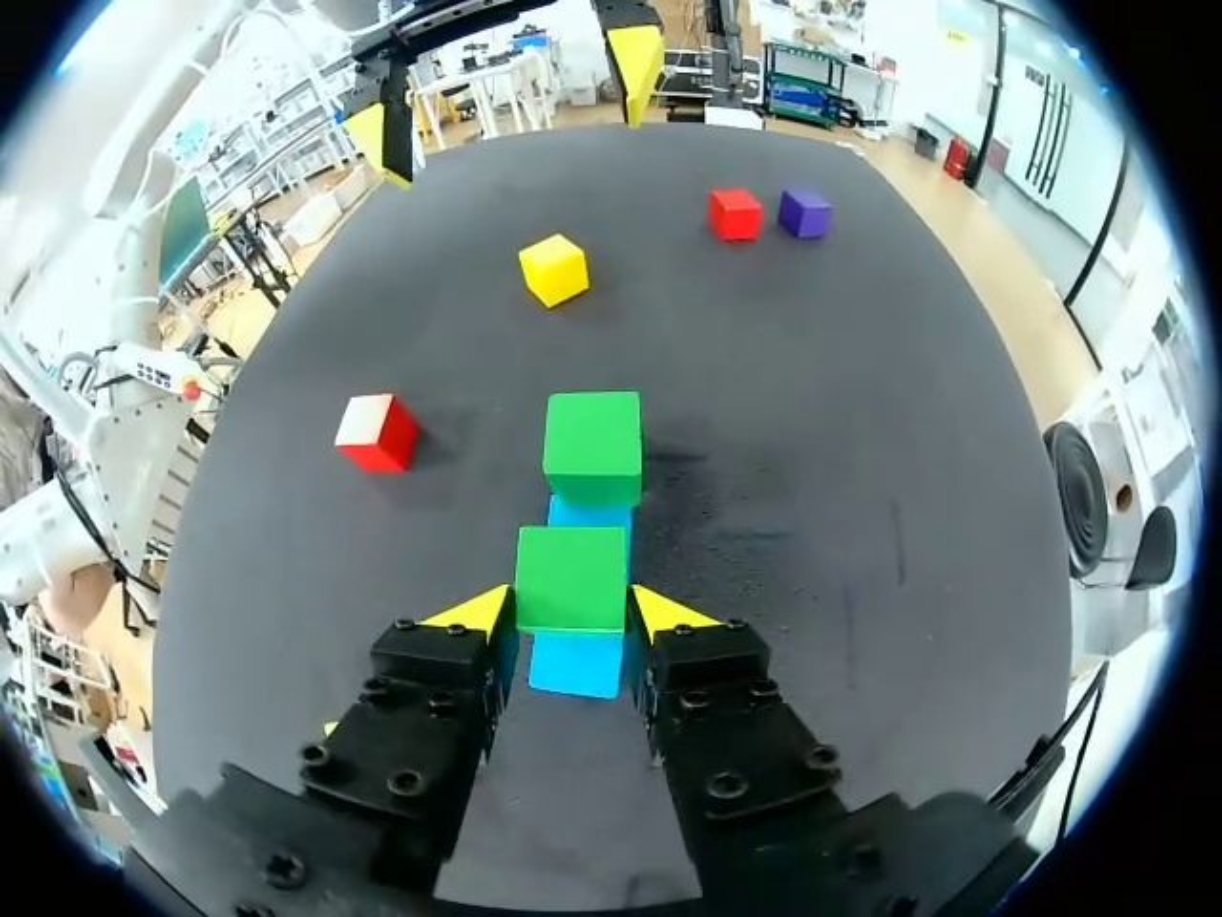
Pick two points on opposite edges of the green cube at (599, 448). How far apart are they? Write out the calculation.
Actual size ≈ 3.0 cm
Edge pixels: (545, 448), (640, 448)
Apparent size = 640 - 545 = 95 px
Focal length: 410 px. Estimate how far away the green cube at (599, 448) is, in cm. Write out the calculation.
Depth = focal length × actual size / apparent size = 410 × 3.0 / 95 = 12.9 cm
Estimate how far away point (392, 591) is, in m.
0.168
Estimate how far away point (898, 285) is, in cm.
22.2
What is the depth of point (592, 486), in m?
0.129
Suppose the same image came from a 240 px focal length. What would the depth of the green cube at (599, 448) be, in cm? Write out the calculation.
Depth = focal length × actual size / apparent size = 240 × 3.0 / 95 = 7.6 cm
